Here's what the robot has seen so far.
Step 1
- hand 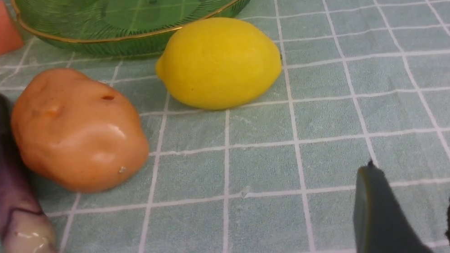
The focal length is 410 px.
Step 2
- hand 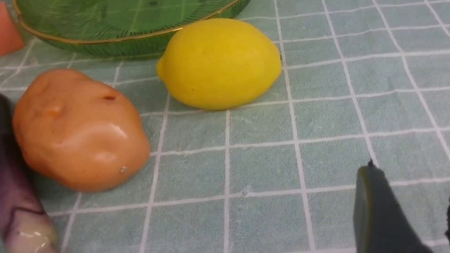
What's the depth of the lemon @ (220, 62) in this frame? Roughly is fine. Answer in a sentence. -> The depth of the lemon @ (220, 62) is 28 cm.
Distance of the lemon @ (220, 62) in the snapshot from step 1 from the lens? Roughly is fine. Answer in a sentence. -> The camera sees the lemon @ (220, 62) in the snapshot from step 1 at a depth of 27 cm.
